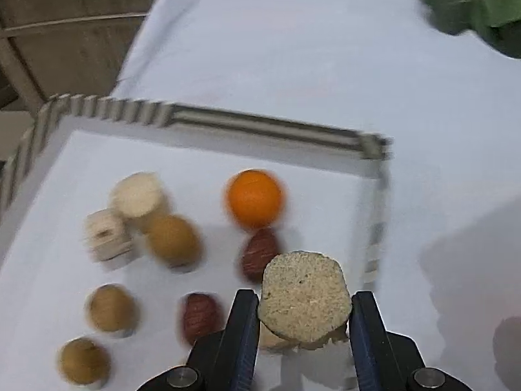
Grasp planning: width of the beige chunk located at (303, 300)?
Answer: Approx. 1.1 inches.
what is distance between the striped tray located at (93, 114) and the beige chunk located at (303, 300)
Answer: Approx. 8.2 inches.
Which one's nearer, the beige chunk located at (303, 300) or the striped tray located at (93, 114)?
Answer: The beige chunk.
